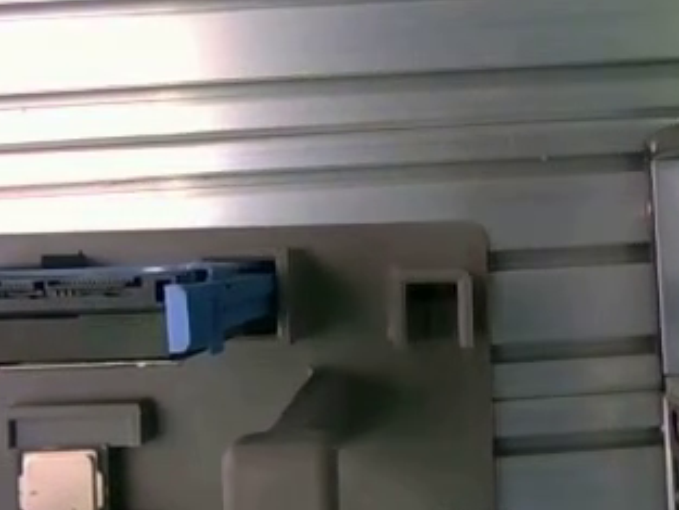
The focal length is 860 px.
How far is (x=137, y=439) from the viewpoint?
359mm

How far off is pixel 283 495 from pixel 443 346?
14.9 centimetres

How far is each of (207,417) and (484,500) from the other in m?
0.121

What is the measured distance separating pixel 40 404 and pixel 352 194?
15.6cm

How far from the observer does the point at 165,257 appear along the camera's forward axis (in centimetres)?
37.0

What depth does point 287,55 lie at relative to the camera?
1.216 ft

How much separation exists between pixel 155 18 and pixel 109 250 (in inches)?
4.00

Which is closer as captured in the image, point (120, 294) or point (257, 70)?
point (120, 294)

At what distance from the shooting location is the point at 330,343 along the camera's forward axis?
0.364m

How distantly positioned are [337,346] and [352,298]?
0.82 inches

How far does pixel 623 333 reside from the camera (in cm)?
36.0

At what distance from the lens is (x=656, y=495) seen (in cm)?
36.0

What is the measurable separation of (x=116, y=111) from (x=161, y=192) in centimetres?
4.0

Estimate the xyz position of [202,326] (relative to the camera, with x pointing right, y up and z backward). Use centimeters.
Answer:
(-3.3, -1.7, -21.5)

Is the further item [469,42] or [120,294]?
[469,42]

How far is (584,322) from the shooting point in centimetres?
36.1

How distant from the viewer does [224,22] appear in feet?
1.223

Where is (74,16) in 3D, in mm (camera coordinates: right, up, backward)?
(-114, 103, -379)

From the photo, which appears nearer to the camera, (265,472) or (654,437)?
(265,472)

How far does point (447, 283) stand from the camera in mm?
326

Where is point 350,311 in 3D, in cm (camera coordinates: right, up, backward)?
(0.5, -2.3, -36.4)
